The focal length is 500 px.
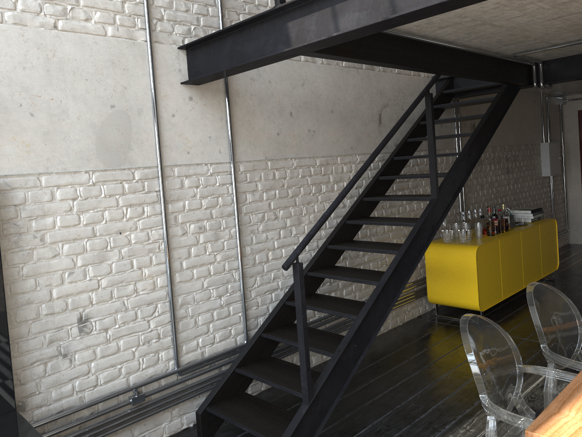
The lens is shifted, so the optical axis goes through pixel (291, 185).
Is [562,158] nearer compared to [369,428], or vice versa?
[369,428]

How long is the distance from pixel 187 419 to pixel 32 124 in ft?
6.84

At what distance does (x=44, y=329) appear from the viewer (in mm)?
2702

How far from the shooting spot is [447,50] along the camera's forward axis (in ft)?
12.2

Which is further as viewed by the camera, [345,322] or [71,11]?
[345,322]

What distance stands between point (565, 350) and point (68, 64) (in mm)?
3087

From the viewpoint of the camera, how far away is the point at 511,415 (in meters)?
1.89

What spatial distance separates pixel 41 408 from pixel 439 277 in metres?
3.69

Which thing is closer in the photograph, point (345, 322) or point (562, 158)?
point (345, 322)

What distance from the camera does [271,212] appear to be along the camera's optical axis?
3.86 m

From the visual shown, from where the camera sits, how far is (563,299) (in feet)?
8.86

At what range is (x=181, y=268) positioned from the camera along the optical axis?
3.31 m

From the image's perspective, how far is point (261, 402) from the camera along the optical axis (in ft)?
10.3

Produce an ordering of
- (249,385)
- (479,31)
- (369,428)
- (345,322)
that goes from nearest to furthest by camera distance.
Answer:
(369,428) < (479,31) < (249,385) < (345,322)

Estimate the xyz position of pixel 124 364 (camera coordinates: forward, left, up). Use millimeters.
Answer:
(3017, 1001, -1071)

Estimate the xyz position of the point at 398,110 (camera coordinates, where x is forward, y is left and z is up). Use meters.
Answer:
(5.07, -1.08, 0.76)

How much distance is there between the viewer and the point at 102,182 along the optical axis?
2947mm

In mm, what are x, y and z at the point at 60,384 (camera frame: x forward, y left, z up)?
(2764, 1267, -1090)

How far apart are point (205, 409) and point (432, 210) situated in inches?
82.3

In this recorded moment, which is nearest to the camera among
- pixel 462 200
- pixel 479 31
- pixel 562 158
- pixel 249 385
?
pixel 479 31

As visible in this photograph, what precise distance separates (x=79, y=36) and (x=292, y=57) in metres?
1.23

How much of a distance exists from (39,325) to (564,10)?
3.51 metres

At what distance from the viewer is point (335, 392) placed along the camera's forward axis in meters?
2.95
